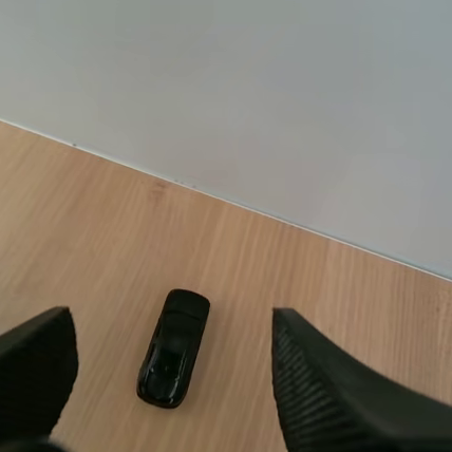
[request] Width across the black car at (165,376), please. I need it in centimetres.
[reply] Looks like 2.7 centimetres.
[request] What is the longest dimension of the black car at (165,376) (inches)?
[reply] Looks like 2.6 inches.
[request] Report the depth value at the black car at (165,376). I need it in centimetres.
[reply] I'd estimate 21.9 centimetres.
